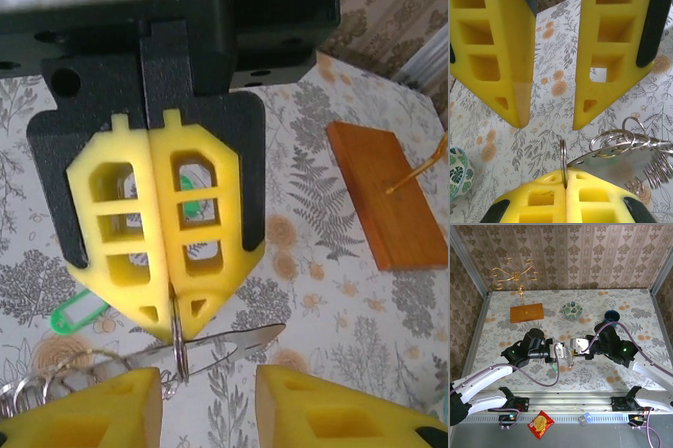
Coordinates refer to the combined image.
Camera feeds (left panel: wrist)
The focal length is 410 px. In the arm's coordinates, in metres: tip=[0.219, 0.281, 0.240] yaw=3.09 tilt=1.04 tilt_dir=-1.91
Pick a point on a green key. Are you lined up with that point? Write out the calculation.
Green key: pixel (76, 316)
Where the gripper would land if lowered straight down: (64, 443)
Error right in the picture ≈ -0.003 m
Error up in the picture ≈ 0.087 m
Picture right, in the arm's axes = (cos(yaw), sin(yaw)) = (cos(3.09), sin(3.09)) = (-0.999, 0.052)
Picture up, in the arm's axes = (-sin(yaw), cos(yaw)) = (-0.052, -0.999)
Move = error right × picture right + error up × picture up = -0.003 × (-0.999, 0.052) + 0.087 × (-0.052, -0.999) = (-0.002, -0.087) m
New position = tip + move = (0.219, 0.281) + (-0.002, -0.087) = (0.217, 0.194) m
Distance to move = √((-0.002)² + (-0.087)²) = 0.087 m
Lined up (within 0.02 m)? 0.087 ≥ 0.02, so no
